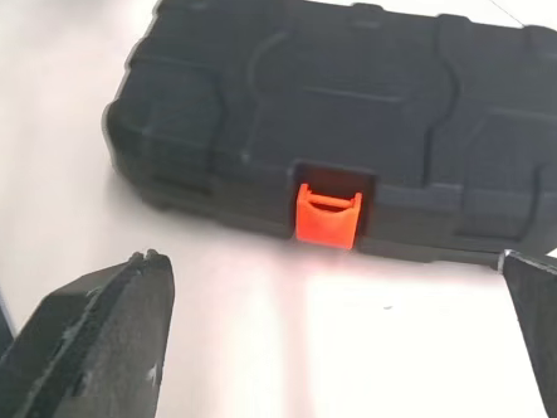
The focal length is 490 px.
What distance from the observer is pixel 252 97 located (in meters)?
0.245

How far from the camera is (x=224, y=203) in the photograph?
0.811 feet

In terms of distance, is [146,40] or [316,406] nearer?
[316,406]

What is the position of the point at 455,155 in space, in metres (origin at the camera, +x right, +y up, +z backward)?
(0.080, 0.024, -0.220)

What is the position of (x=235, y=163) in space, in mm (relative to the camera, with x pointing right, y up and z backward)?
(-20, 21, -228)

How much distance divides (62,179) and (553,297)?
0.914 feet

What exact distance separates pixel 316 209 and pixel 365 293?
5.7cm

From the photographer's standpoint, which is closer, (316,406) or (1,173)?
(316,406)

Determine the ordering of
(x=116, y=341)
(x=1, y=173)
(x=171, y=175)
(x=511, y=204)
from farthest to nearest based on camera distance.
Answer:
(x=1, y=173) → (x=171, y=175) → (x=511, y=204) → (x=116, y=341)

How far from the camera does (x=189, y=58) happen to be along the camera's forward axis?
0.263m

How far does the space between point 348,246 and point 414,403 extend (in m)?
0.079

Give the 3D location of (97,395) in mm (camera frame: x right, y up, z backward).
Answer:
(-23, -23, -62)

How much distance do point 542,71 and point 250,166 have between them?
15.8 cm

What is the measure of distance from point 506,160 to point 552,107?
0.044 meters

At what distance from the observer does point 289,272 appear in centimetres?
25.7

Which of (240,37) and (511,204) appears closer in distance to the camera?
(511,204)

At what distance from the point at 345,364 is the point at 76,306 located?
0.614 feet

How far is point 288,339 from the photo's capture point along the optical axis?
0.793 ft

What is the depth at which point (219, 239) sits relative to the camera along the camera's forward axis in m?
0.268

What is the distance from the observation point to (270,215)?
243 millimetres

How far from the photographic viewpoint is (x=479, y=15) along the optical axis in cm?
36.7

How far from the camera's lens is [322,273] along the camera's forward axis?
0.841 ft

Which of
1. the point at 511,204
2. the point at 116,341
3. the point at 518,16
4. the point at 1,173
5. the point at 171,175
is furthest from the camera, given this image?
the point at 518,16
